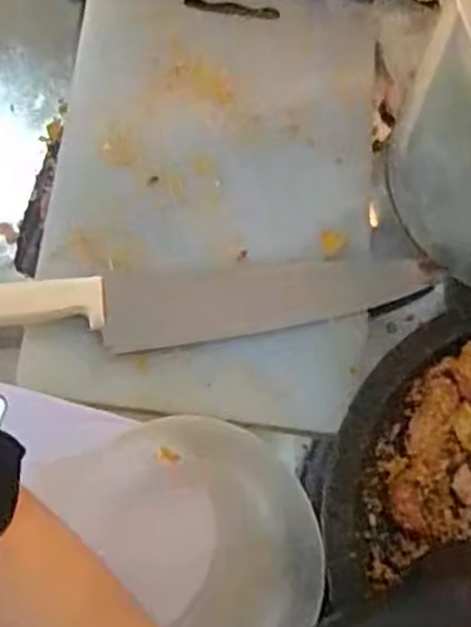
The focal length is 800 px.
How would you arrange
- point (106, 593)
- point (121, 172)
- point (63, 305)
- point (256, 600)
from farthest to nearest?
point (121, 172) > point (63, 305) > point (256, 600) > point (106, 593)

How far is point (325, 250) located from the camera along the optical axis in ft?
1.859

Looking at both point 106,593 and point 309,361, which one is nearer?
point 106,593

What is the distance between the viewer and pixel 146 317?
0.536 meters

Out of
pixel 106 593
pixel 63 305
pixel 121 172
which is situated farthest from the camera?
pixel 121 172

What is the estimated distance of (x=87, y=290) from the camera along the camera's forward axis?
1.701ft

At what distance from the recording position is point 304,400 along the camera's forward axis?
539mm

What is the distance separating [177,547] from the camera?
464mm

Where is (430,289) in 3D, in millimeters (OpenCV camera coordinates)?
(135, -18, 578)

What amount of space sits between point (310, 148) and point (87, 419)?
26.1 centimetres

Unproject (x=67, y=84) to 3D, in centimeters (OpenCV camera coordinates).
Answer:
(-13.0, -17.7, 60.4)

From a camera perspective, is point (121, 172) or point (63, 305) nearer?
point (63, 305)

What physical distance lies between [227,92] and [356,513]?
1.052 ft

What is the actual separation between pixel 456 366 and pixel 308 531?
13.6cm

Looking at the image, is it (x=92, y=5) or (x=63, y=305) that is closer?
(x=63, y=305)

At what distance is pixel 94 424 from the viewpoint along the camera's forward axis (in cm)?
49.2

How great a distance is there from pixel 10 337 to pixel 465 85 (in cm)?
33.2

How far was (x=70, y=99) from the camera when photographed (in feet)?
1.996

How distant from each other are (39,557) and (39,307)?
0.709 feet

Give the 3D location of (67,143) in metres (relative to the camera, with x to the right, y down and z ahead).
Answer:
(-0.127, -0.128, 0.588)

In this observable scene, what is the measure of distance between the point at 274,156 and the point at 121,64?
0.137 metres

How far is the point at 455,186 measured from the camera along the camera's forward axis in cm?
51.4

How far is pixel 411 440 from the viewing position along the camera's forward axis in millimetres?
496
